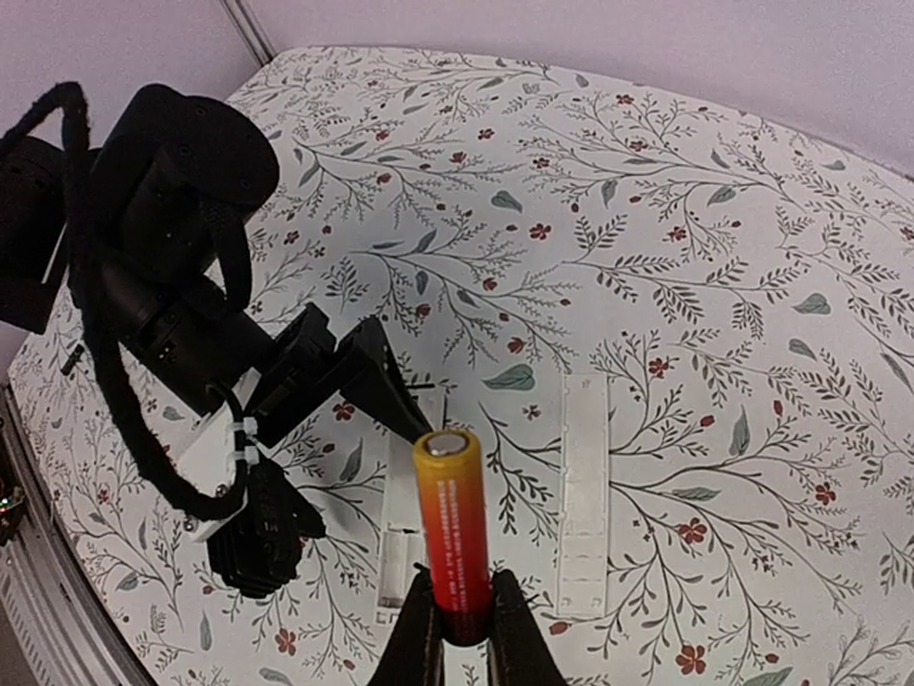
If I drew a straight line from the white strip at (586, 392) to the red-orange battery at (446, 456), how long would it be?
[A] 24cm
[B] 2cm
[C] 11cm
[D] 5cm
[A]

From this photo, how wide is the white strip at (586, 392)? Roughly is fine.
3cm.

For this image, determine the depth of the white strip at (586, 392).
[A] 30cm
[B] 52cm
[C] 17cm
[A]

